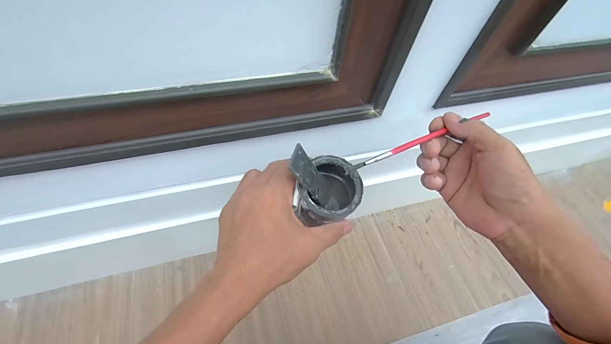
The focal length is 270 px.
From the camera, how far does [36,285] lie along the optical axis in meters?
0.620

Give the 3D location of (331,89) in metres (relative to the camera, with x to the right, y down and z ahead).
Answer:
(0.036, -0.114, 0.373)

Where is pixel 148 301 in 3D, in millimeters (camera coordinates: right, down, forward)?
(-358, 293, 615)

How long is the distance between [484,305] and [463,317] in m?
0.067

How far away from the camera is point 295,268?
0.768ft

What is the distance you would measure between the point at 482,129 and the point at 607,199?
3.350 feet

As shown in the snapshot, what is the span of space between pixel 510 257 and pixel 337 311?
46.0 cm

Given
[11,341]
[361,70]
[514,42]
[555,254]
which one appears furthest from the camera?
[11,341]

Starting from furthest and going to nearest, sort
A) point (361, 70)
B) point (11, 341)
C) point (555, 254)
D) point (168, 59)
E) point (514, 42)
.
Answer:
point (168, 59)
point (11, 341)
point (514, 42)
point (361, 70)
point (555, 254)

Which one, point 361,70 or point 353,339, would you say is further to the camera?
point 353,339

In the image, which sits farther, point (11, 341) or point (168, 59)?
point (168, 59)

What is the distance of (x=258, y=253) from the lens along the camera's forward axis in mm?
227

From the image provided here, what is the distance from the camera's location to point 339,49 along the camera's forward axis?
30.3cm

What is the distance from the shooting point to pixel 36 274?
0.617m

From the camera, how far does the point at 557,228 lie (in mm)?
225

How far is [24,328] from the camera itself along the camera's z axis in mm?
560

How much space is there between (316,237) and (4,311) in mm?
762

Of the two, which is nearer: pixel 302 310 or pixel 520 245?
pixel 520 245

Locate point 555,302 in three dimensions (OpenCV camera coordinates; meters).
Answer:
(0.225, 0.117, 0.243)

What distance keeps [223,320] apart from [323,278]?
19.32 inches

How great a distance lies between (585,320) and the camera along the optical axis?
0.227m

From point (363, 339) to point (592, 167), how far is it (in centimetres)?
99.1

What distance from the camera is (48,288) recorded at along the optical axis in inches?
24.44
